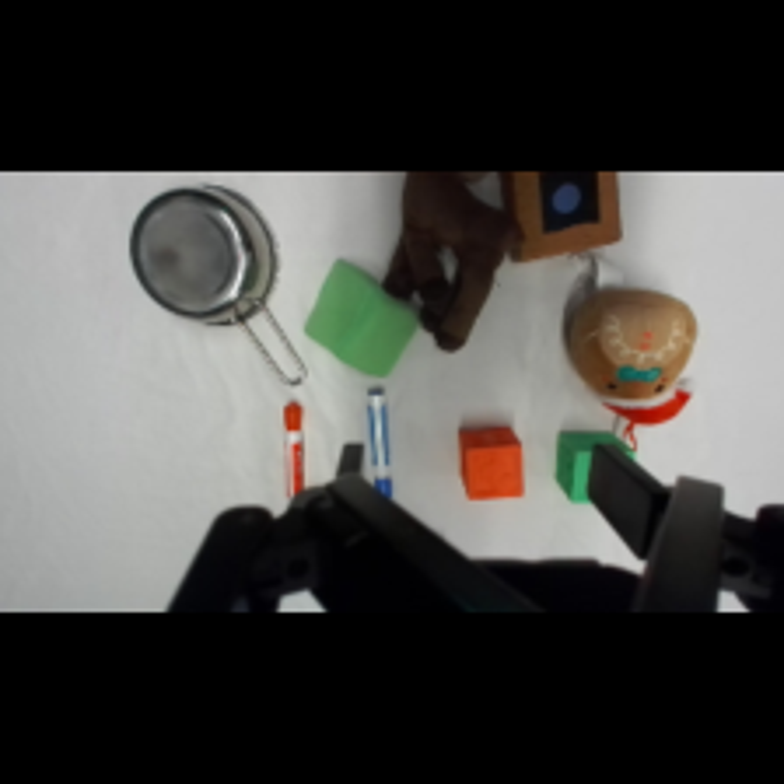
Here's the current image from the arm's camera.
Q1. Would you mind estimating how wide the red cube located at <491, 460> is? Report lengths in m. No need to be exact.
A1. The red cube located at <491, 460>: about 0.06 m.

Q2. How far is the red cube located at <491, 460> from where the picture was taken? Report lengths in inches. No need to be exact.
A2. Depth: 17 in.

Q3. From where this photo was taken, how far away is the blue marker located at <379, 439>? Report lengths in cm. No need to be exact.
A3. The depth is 45 cm.

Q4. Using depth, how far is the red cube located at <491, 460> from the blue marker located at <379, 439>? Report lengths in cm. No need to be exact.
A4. Best guess: 12 cm.

